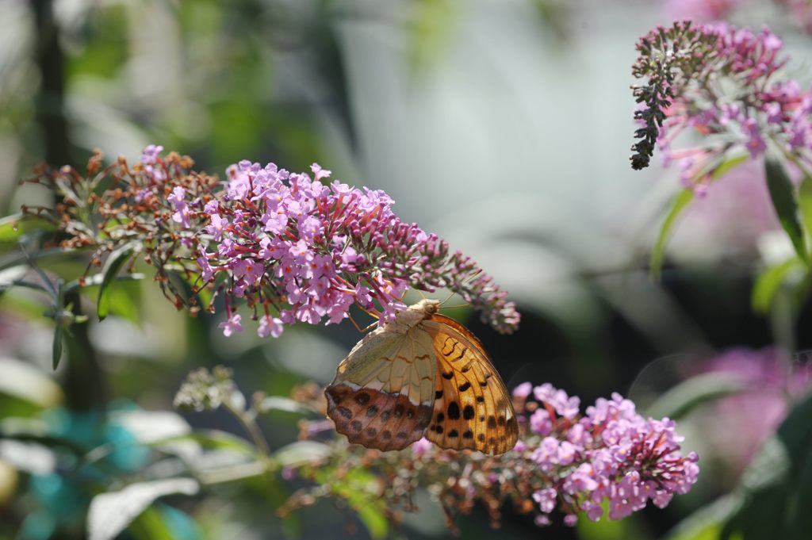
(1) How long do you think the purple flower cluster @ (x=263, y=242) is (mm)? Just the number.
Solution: 129
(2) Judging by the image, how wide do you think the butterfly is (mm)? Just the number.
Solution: 48
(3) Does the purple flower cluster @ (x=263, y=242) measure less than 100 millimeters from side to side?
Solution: Yes.
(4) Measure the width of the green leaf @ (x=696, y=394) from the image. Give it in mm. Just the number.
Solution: 11
